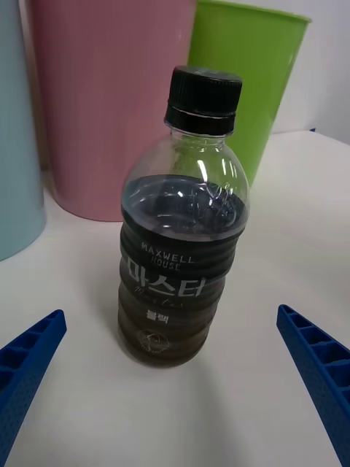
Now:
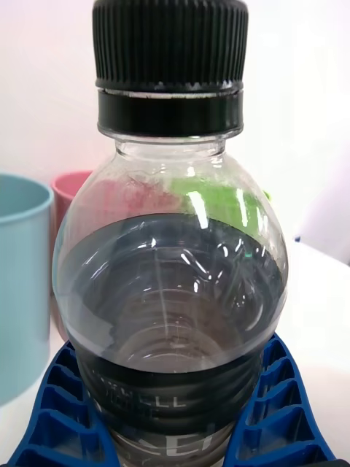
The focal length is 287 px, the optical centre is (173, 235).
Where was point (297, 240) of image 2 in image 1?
[313, 128]
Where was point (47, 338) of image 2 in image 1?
[41, 193]
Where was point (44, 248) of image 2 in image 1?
[15, 38]
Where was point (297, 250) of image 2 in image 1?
[315, 137]
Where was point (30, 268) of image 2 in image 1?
out of view
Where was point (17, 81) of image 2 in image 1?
out of view
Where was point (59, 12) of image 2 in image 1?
out of view
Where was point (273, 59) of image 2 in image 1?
out of view
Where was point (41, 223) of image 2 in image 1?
out of view
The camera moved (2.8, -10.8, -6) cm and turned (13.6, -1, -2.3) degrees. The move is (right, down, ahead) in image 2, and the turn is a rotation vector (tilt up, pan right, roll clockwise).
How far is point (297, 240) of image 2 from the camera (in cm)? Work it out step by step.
Same point in image 1: (313, 128)
Lens distortion: small
With the camera's turn undone = (313, 128) rotated by (-13.6, 1, 2.3) degrees = (314, 205)
Parallax in y = 205 − 240 = -35 px
Pixels from centre = 205 − 235 = -30 px
Depth = (focal length × move down − pixels from centre × move ahead) ÷ parallax = (287 × (-10.8) − (-30) × (-6)) ÷ (-35) = (-3099.6 − 180) ÷ (-35) = -3279.6 ÷ (-35) = 93.7 cm
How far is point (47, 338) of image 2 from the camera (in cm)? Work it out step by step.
Same point in image 1: (41, 193)
Lens distortion: small
With the camera's turn undone = (41, 193) rotated by (-13.6, 1, 2.3) degrees = (49, 256)
Parallax in y = 256 − 338 = -82 px
Pixels from centre = 256 − 235 = 21 px
Depth = (focal length × move down − pixels from centre × move ahead) ÷ parallax = (287 × (-10.8) − 21 × (-6)) ÷ (-82) = (-3099.6 − (-126)) ÷ (-82) = -2973.6 ÷ (-82) = 36.3 cm
